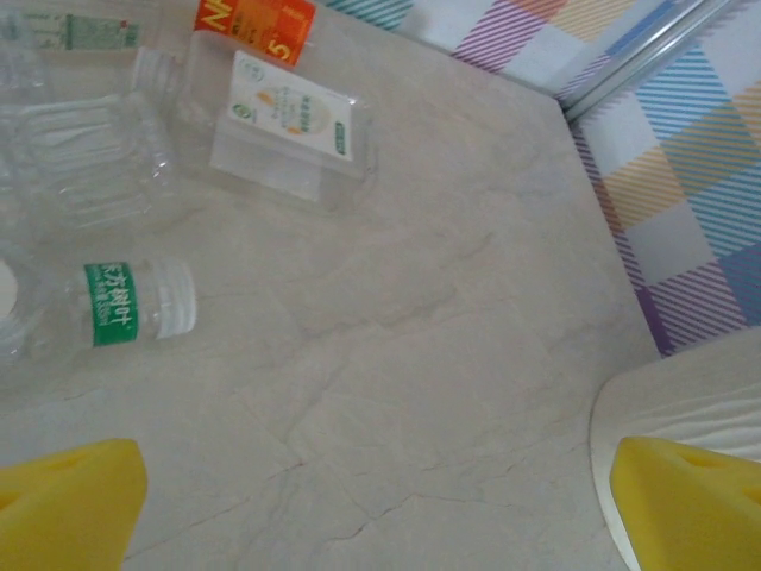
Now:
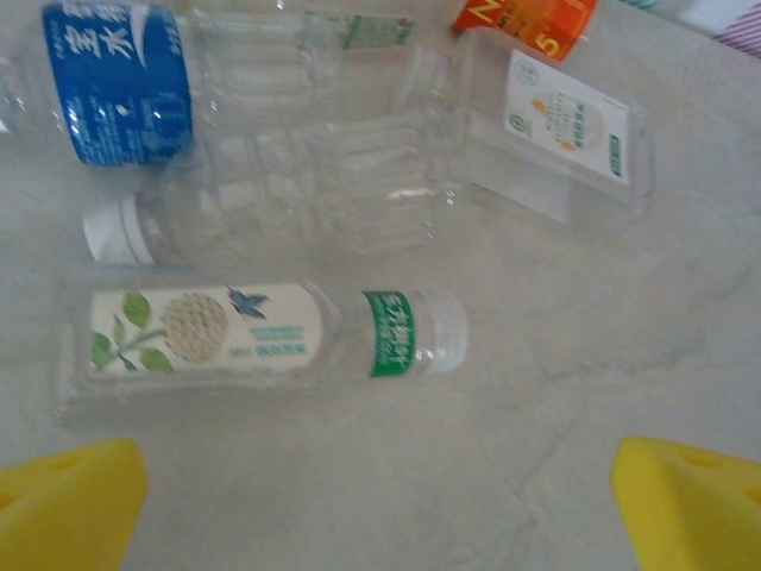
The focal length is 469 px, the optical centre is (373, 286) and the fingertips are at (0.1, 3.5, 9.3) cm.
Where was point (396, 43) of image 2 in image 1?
[126, 45]
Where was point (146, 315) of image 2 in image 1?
out of view
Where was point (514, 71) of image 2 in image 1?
[238, 69]
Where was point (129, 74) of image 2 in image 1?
out of view
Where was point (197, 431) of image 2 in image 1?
out of view
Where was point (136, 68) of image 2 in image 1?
out of view
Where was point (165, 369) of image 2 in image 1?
out of view
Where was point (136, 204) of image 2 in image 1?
out of view
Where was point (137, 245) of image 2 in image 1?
out of view
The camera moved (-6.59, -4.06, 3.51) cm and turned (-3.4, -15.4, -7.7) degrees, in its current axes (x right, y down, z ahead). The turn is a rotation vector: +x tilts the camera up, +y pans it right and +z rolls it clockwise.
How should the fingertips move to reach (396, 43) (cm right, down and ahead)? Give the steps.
Same point in image 1: (126, 45)
Lens distortion: small
Corrected for the turn = (126, 45) rotated by (3.4, 15.4, 7.7) degrees = (298, 11)
Shift in x = 298 - 396 = -98 px
Pixels from centre = 298 - 373 = -75 px
Depth = (focal length * move right - pixels from centre * move ahead) / shift = (469 * (-6.59) - (-75) * 3.51) / (-98) = (-3090.71 - (-263.25)) / (-98) = -2827.46 / (-98) = 28.9 cm
Right of the camera ~ 1.4 cm
Down from the camera ~ -15.2 cm
From the fingertips = (right, down, depth) - fingertips = (1.4, -15.2, 28.9) - (0.1, 3.5, 9.3) = (1.3, -18.7, 19.6) cm
Between the fingers? no
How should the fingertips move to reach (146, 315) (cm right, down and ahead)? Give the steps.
Same point in image 1: out of view, so can't triangulate
Estimated depth ~ 15.6 cm
Right of the camera = (x - centre x) * depth / focal length = (146 - 373) * 15.6 / 469 = -7.6 cm
Down from the camera = (y - centre y) * depth / focal length = (315 - 286) * 15.6 / 469 = 1.0 cm
From the fingertips = (right, down, depth) - fingertips = (-7.6, 1.0, 15.6) - (0.1, 3.5, 9.3) = (-7.7, -2.5, 6.3) cm
Between the fingers? no
